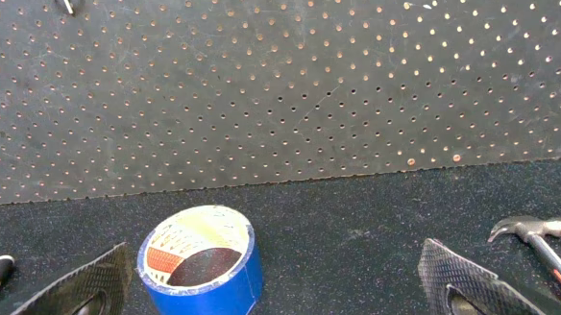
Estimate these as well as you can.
> Someone sees this photo directly on a screen. Which half, right or left, should they look at to find the hammer at (537,237)? Return JSON.
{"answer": "right"}
> To reach the blue tape roll at (202,262) starting at the hammer at (537,237), which would be the wrong way to move in the image, right or left? Return JSON.
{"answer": "right"}
